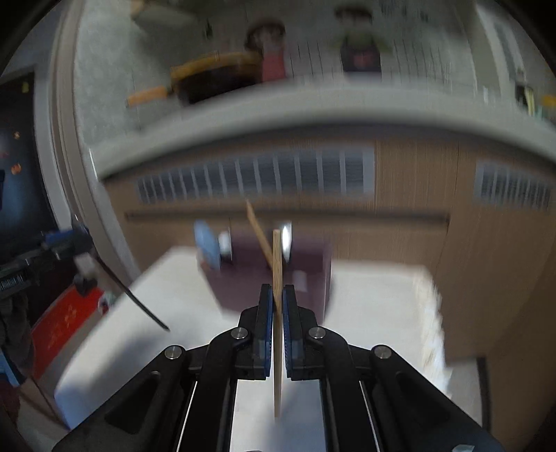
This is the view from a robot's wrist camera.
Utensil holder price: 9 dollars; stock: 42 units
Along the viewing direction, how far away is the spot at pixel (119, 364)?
23.9 cm.

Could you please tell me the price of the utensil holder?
9 dollars

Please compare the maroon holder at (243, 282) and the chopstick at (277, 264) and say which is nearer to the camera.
The chopstick.

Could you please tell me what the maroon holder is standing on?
The white countertop

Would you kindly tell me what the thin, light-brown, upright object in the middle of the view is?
A thin wooden stick, like a chopstick

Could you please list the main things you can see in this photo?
There are black grippers, a thin wooden stick, a dark stick, a maroon holder with utensils, a white countertop and a shelf with a pan on it.

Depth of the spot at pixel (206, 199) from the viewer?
43.5 cm.

